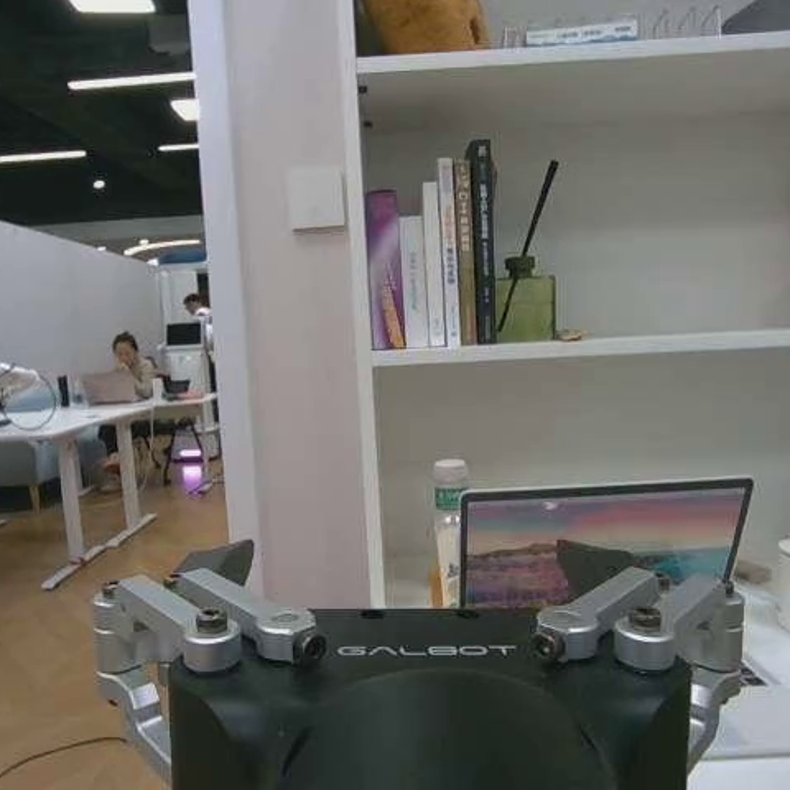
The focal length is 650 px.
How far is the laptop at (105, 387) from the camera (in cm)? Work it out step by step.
True span ~ 34.5 cm
Endpoints: (85, 390), (134, 385)
Span in pixels = sqrt((134 - 85)**2 + (390 - 385)**2) = 49 px
Distance from the camera = focal length * true span / span in pixels = 650 * 34.5 / 49 = 457.7 cm
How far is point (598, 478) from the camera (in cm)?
105.1
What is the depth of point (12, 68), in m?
4.60
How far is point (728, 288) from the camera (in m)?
1.01
